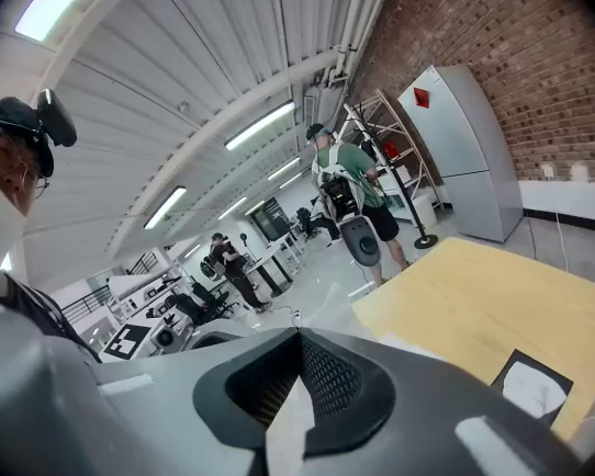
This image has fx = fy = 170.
Input: Check whether pixel (379, 312) lies at a greater depth than pixel (277, 161).
Output: No.
Input: Check whether pixel (262, 185) lies at a greater depth than pixel (307, 307).
Output: Yes.
Input: Check whether pixel (149, 194) lies at a greater depth than pixel (424, 234).
Output: Yes.
Input: Estimate the real-world distance between pixel (266, 217) and pixel (149, 194). Round it.
Output: 3.4 metres.
Input: What's the distance from my viewpoint to pixel (266, 217)? Round it.
Output: 5.2 metres.
Input: Could you tell me how far apart pixel (277, 161) and pixel (262, 185) really are? Round it.
Output: 0.9 metres.
Input: what is distance between pixel (307, 307) and pixel (424, 234)
Round it.
Output: 1.7 metres.
